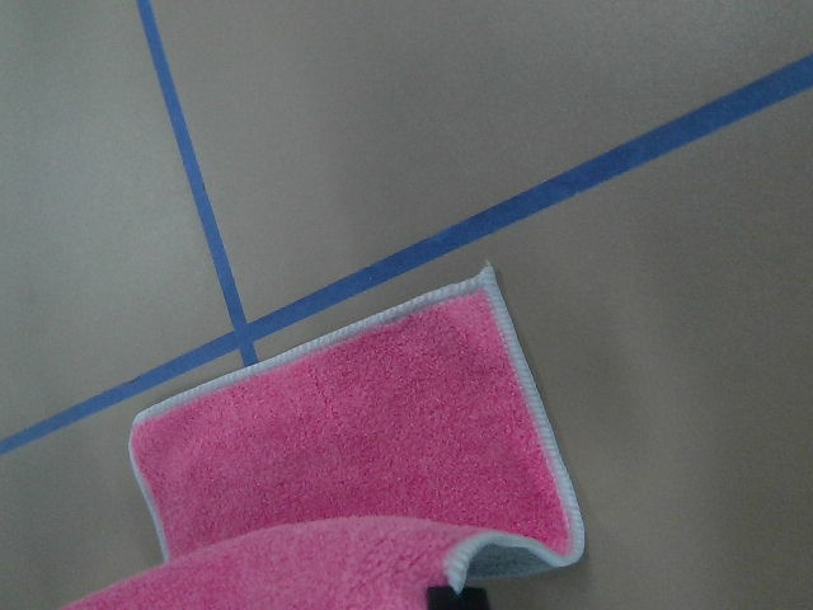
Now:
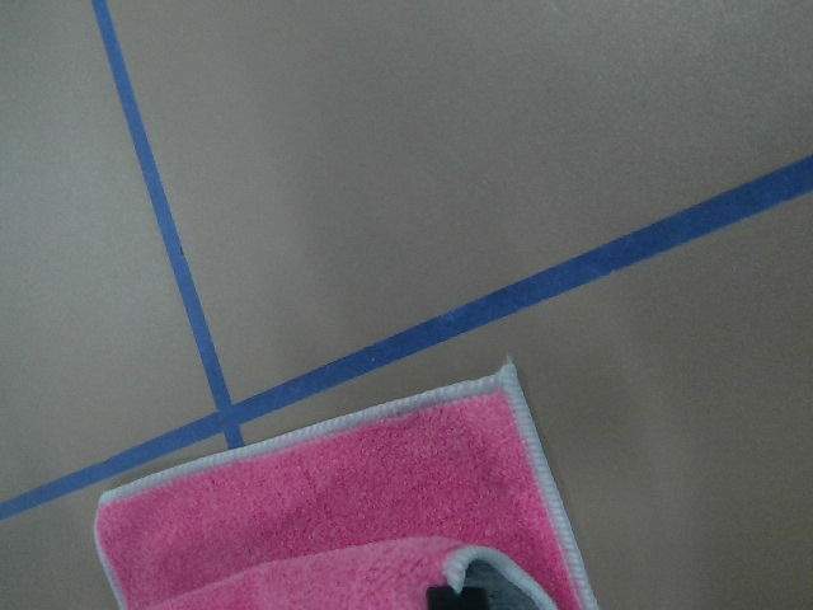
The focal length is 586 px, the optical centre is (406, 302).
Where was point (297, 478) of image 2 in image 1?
[308, 385]
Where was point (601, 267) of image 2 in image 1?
[568, 188]
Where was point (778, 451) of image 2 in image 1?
[711, 341]
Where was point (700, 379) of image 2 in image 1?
[649, 282]
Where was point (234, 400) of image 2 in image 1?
[249, 320]
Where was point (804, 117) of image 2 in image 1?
[741, 52]
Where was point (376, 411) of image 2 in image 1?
[374, 322]
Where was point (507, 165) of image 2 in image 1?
[489, 101]
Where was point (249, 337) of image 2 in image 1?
[263, 262]
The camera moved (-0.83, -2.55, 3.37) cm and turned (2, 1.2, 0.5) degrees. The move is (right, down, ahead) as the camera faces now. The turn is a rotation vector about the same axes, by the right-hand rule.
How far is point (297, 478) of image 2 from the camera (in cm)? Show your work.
Match in image 1: (308, 385)
Lens distortion: small
Corrected for the turn = (308, 385) rotated by (-2, -1.2, -0.5) degrees = (296, 407)
Parallax in y = 407 - 478 = -71 px
Pixels from centre = 407 - 302 = 105 px
Depth = (focal length * move down - pixels from centre * move ahead) / parallax = (586 * (-2.55) - 105 * 3.37) / (-71) = (-1494.3 - 353.85) / (-71) = -1848.15 / (-71) = 26.0 cm
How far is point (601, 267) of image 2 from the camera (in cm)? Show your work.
Match in image 1: (568, 188)
Lens distortion: small
Corrected for the turn = (568, 188) rotated by (-2, -1.2, -0.5) degrees = (553, 208)
Parallax in y = 208 - 267 = -59 px
Pixels from centre = 208 - 302 = -94 px
Depth = (focal length * move down - pixels from centre * move ahead) / parallax = (586 * (-2.55) - (-94) * 3.37) / (-59) = (-1494.3 - (-316.78)) / (-59) = -1177.52 / (-59) = 20.0 cm
